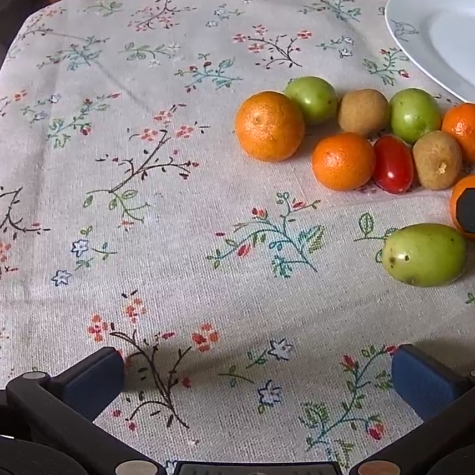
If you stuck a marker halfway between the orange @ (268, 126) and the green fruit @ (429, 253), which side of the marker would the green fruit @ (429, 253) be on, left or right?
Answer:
right
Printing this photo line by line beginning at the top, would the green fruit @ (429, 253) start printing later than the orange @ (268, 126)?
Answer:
yes
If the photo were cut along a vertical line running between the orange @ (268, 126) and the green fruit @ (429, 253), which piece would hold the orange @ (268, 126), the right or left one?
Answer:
left
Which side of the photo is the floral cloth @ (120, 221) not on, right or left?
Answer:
right
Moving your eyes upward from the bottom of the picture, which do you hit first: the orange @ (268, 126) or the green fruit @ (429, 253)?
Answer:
the green fruit
